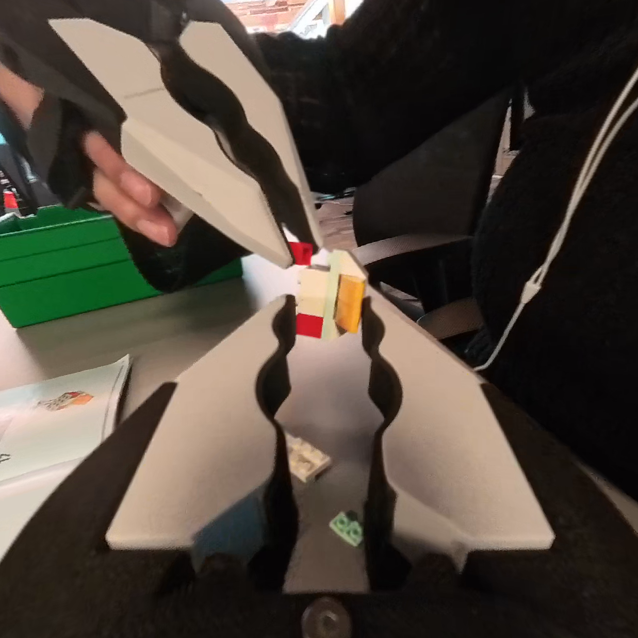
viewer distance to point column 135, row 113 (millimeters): 132
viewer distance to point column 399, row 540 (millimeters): 71
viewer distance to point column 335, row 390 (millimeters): 285
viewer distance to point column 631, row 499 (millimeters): 177
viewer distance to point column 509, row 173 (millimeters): 265
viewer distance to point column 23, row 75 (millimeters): 134
